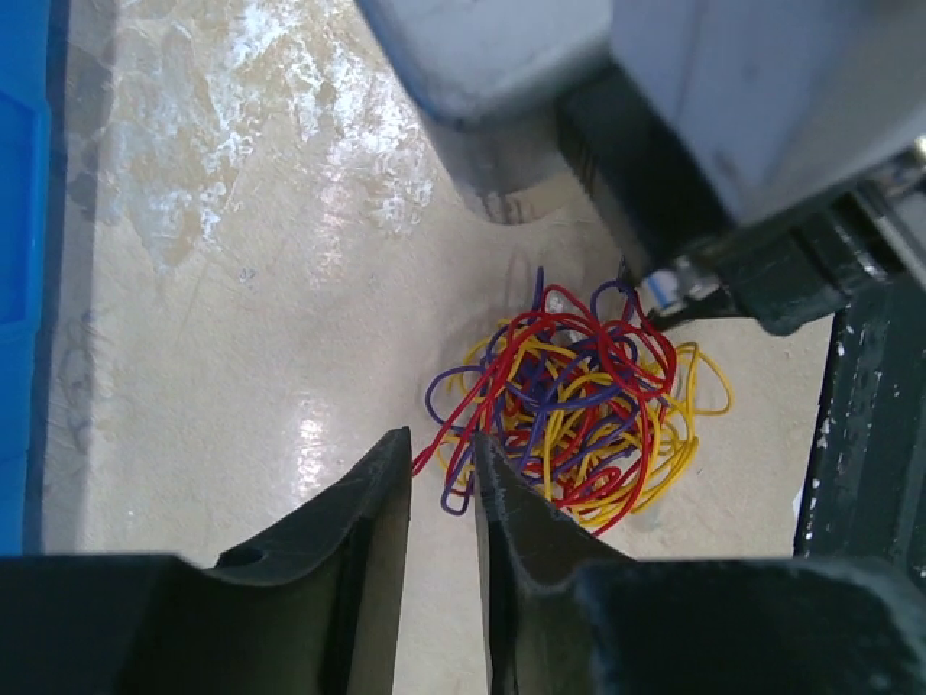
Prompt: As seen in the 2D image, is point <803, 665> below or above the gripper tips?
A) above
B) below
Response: B)

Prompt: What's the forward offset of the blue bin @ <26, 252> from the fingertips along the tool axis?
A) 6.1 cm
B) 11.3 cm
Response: A)

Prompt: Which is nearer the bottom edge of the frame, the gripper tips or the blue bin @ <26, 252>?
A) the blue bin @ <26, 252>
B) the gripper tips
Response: B)

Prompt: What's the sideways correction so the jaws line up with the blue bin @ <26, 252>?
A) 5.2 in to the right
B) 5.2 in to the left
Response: B)

